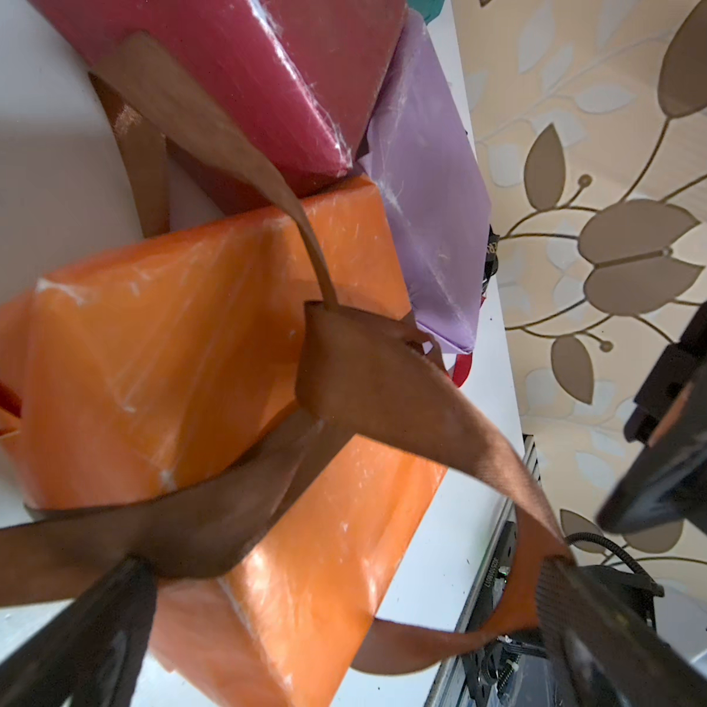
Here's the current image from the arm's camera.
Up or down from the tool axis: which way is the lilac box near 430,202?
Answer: Up.
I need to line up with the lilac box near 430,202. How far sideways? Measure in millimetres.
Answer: Right: 45 mm.
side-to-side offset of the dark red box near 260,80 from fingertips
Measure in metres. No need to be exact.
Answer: Left: 0.03 m.
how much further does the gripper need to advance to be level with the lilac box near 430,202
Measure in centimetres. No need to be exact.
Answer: Approx. 16 cm.
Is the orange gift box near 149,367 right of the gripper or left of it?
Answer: Left.
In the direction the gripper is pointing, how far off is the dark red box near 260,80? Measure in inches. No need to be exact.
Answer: Approx. 4 in.
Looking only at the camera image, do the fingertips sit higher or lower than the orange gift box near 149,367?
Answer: Lower.
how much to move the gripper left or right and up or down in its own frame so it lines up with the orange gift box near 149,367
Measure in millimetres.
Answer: Left: 42 mm, then up: 47 mm.
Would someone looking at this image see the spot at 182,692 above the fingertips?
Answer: No.
